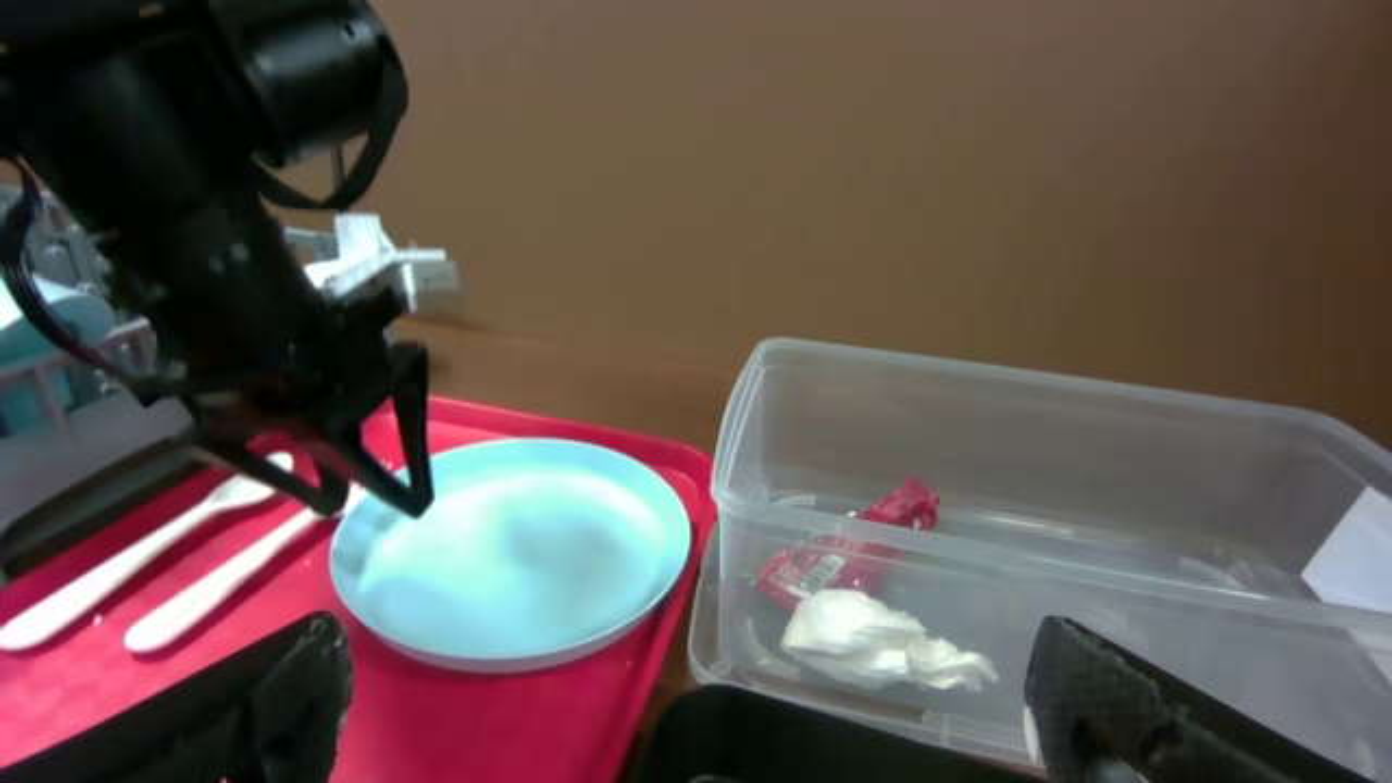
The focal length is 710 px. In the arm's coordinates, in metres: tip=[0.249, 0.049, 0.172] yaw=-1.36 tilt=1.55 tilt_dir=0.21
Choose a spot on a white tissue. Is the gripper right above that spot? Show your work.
White tissue: pixel (858, 640)
Spot straight below the gripper: below the image
Offset right in the image ≈ 0.080 m
Offset up in the image ≈ 0.152 m
Image right, in the arm's axes = (cos(yaw), sin(yaw)) = (cos(-1.36), sin(-1.36)) = (0.209, -0.978)
Image up, in the arm's axes = (-sin(yaw), cos(yaw)) = (0.978, 0.209)
Move = offset right × image right + offset up × image up = 0.080 × (0.209, -0.978) + 0.152 × (0.978, 0.209) = (0.165, -0.046) m
Goal = tip + move = (0.249, 0.049) + (0.165, -0.046) = (0.414, 0.003) m
Distance to move = √(0.165² + (-0.046)²) = 0.171 m
Lined up (within 0.02 m)? 0.171 ≥ 0.02, so no
